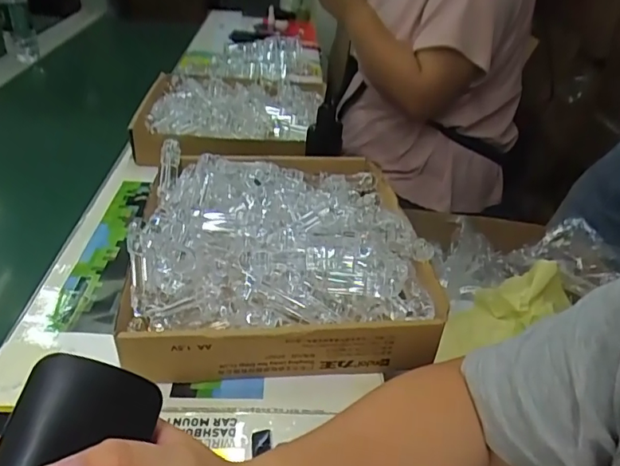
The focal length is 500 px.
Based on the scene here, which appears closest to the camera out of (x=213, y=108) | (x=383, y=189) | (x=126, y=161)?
(x=383, y=189)

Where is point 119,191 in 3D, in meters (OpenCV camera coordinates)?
(-0.257, -0.055, 0.673)

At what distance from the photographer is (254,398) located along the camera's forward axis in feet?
1.37

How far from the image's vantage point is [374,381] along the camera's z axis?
0.45 m

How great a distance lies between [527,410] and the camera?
0.32 meters

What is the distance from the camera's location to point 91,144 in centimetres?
162.6

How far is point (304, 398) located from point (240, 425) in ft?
0.19

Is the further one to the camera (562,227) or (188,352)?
(562,227)

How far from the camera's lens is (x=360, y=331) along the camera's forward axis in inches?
16.36

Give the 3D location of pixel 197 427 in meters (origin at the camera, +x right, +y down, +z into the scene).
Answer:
(-0.089, 0.153, 0.395)

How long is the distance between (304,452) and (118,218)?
0.44 meters

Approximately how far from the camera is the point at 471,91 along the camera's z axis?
812 millimetres

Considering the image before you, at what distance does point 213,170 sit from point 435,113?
1.543ft

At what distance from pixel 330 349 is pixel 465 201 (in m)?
0.68

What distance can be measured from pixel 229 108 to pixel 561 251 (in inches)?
22.23

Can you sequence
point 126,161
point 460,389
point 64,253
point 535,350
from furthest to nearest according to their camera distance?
point 126,161, point 64,253, point 460,389, point 535,350

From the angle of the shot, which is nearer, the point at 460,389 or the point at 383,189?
the point at 460,389

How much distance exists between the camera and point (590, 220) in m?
0.76

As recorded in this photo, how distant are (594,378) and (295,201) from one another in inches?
13.55

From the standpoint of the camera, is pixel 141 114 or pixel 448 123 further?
pixel 448 123

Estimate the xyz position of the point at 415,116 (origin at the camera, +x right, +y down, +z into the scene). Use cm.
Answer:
(19.0, -20.9, 90.2)

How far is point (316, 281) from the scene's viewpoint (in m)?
0.45

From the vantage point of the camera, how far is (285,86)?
0.94m
